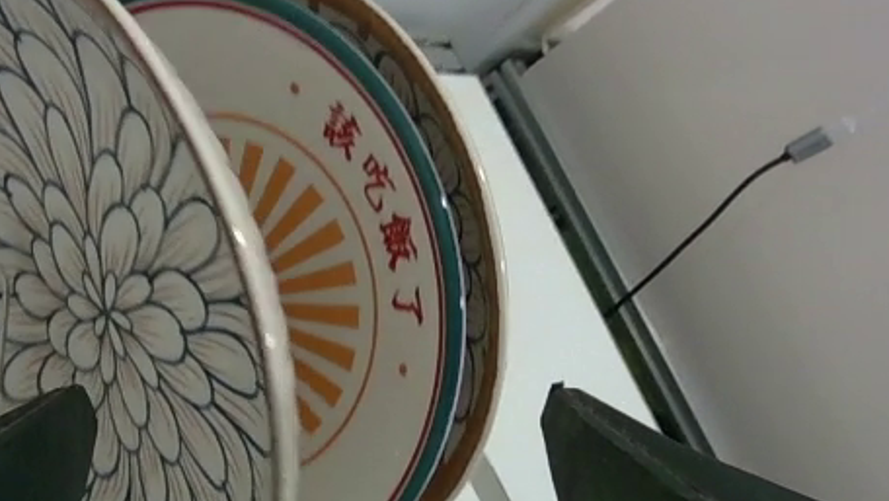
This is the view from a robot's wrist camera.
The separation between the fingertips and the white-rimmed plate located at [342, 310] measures 85 mm.
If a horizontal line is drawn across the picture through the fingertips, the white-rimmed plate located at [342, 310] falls above it.
